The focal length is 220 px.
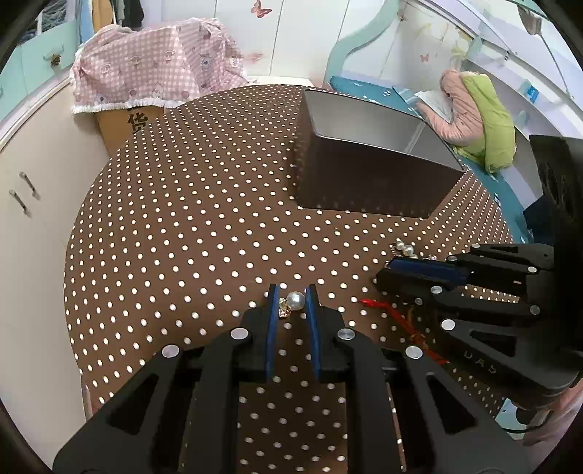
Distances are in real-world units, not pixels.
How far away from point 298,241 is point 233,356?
0.108m

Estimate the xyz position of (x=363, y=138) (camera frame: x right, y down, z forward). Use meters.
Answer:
(0.081, -0.109, 0.228)

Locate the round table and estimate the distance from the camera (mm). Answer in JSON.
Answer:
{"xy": [182, 219], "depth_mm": 161}

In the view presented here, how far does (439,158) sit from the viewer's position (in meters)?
0.184

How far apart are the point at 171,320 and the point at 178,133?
0.216m

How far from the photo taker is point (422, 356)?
2.37 inches

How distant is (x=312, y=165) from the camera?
15.0 cm

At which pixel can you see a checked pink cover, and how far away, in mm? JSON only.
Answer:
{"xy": [153, 69], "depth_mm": 521}

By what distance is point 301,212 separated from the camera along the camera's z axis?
182mm

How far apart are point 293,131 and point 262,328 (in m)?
0.234

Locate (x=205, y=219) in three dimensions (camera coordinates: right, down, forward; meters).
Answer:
(-0.067, -0.012, 0.164)

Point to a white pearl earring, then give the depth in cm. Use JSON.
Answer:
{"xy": [295, 301], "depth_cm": 13.3}

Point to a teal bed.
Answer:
(507, 190)

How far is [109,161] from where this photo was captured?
0.187m

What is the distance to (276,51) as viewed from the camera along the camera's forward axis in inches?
42.72

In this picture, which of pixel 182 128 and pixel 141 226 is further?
pixel 182 128

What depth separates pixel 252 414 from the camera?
9.5cm

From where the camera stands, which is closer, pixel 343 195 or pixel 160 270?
pixel 160 270

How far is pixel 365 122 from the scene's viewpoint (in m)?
0.209

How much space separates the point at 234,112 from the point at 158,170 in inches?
5.48

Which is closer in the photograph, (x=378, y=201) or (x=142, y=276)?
(x=142, y=276)
